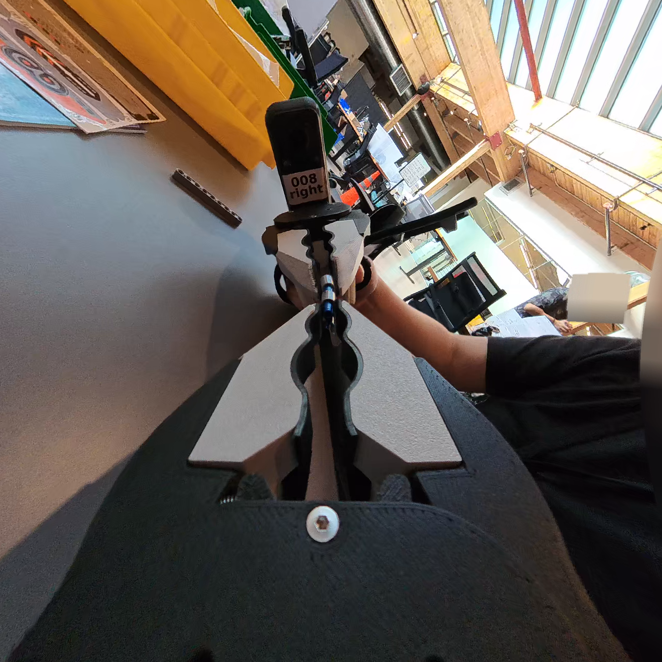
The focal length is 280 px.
What is the distance between the camera and the small blue pin at column 327, row 312? Reply in plain English.
Answer: I'd say 0.139 m.
If you measured from the camera, would the grey table at column 89, row 304 or the spot at column 286, row 454 be closer? Reply in plain English.
Answer: The spot at column 286, row 454 is closer to the camera.
If you measured straight from the grey table at column 89, row 304 to the small blue pin at column 327, row 312 with a ruler, what would you get? Reply in plain English.
Answer: I get 0.127 m.
At what distance from the camera does the spot at column 227, row 279 appear? Reply in plain English.
Answer: Depth: 0.245 m.
